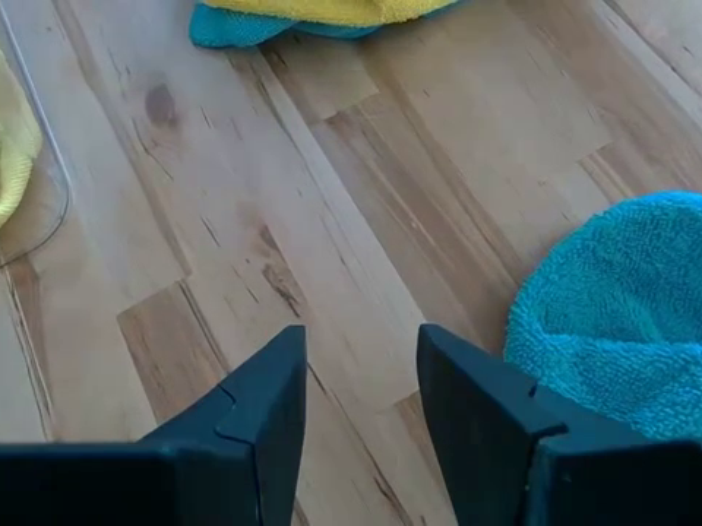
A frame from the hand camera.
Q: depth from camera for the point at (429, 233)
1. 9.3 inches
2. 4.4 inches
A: 1. 9.3 inches
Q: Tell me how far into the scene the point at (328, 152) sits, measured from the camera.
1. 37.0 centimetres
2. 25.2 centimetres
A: 2. 25.2 centimetres
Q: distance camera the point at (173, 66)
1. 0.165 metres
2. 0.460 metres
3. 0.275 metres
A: 3. 0.275 metres
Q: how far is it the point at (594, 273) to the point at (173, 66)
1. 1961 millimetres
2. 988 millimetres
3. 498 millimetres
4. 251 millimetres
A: 4. 251 millimetres
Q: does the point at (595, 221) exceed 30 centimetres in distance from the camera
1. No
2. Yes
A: 1. No
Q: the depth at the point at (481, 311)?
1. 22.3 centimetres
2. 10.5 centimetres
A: 1. 22.3 centimetres
